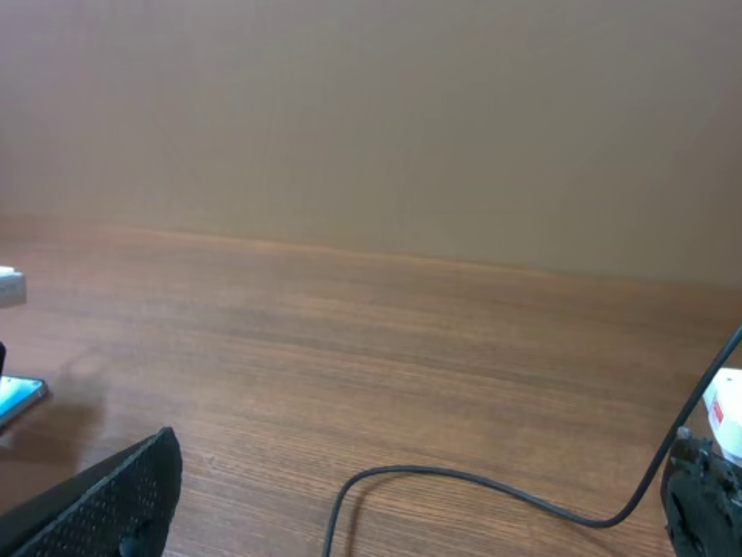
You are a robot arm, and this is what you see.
range to the phone from gripper tips:
17.1 inches
